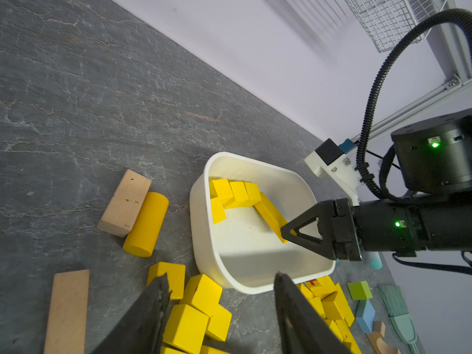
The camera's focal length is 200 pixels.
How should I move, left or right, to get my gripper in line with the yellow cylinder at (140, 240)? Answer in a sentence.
The lateral correction needed for the yellow cylinder at (140, 240) is to the left.
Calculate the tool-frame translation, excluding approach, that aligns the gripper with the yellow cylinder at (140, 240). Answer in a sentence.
The in-plane displacement from the gripper axis to the yellow cylinder at (140, 240) amounts to 7.5 centimetres to the left and 5.6 centimetres down.
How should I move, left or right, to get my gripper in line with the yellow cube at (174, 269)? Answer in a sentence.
The lateral correction needed for the yellow cube at (174, 269) is to the left.
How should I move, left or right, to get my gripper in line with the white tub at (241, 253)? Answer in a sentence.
The lateral correction needed for the white tub at (241, 253) is to the right.
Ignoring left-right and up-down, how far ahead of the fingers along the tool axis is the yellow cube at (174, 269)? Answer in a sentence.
The remaining forward travel before the fingers are even with the yellow cube at (174, 269) is 7.7 centimetres.
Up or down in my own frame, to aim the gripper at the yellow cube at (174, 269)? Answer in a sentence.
In the gripper's frame, the vertical direction toward the yellow cube at (174, 269) is down.
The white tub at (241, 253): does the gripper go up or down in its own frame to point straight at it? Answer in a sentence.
In the tool frame, the vertical direction toward the white tub at (241, 253) is down.
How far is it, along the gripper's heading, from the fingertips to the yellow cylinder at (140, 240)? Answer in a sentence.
The forward offset of the yellow cylinder at (140, 240) from the gripper's fingertips along the tool axis is 8.7 centimetres.
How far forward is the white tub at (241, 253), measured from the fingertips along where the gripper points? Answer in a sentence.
The remaining forward travel before the fingers are even with the white tub at (241, 253) is 15.2 centimetres.
